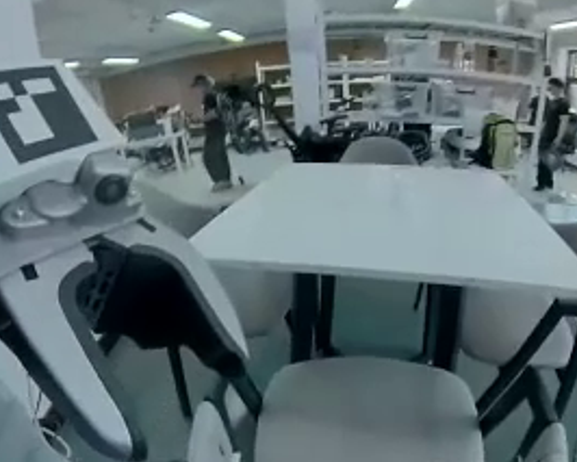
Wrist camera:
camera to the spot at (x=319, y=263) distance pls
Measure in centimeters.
49.2
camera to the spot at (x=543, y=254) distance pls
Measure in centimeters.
45.2
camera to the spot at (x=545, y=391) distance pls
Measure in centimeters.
34.0
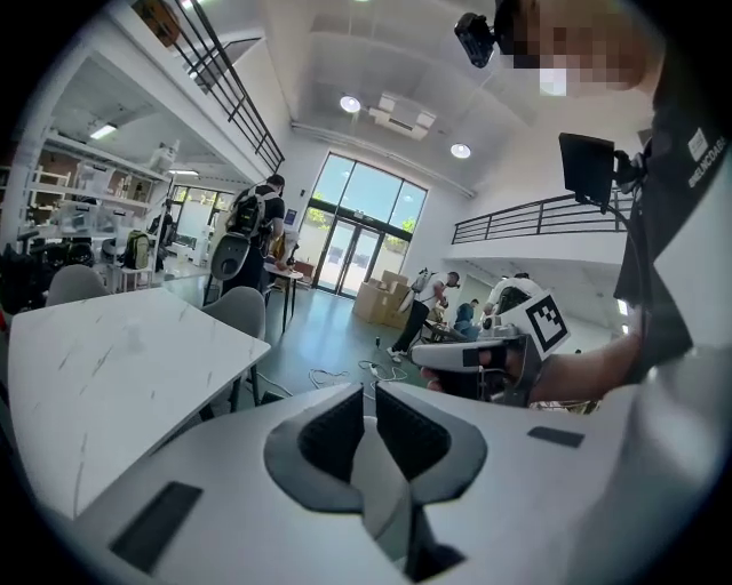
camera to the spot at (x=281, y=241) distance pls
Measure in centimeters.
434.1
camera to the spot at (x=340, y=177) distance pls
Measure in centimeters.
470.2
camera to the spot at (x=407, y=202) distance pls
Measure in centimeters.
523.7
